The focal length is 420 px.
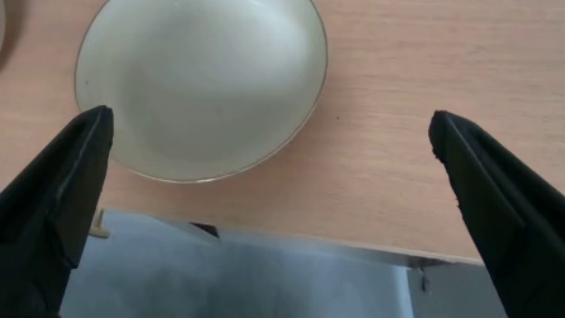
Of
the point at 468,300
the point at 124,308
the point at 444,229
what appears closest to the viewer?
the point at 444,229

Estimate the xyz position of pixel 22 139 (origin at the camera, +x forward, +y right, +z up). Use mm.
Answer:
(266, -177, 13)

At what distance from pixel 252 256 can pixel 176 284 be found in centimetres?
19.1

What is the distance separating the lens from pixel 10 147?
10.42 inches

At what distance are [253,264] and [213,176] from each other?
2.608 feet

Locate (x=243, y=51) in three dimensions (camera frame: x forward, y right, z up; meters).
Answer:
(0.276, -0.027, 0.073)

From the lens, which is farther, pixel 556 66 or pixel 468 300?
pixel 468 300

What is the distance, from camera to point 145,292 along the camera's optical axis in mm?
980

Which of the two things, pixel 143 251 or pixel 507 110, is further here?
pixel 143 251

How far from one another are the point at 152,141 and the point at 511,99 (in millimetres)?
217

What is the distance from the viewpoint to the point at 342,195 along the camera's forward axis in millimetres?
244

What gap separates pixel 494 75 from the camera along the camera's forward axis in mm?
262

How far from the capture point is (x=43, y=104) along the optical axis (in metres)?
0.27

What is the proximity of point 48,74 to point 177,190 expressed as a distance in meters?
0.13

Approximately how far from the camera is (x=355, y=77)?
26.5 centimetres

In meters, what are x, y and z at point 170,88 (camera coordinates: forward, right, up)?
(0.267, -0.075, 0.047)

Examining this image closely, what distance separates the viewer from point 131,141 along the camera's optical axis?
25.0 cm

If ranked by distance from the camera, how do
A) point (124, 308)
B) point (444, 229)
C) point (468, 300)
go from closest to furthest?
1. point (444, 229)
2. point (468, 300)
3. point (124, 308)

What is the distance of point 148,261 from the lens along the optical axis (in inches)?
39.19

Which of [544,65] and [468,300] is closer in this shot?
[544,65]

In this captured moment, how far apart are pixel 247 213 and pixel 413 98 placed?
12.2cm

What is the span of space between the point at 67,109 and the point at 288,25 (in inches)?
6.29

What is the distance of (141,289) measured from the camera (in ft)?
3.22
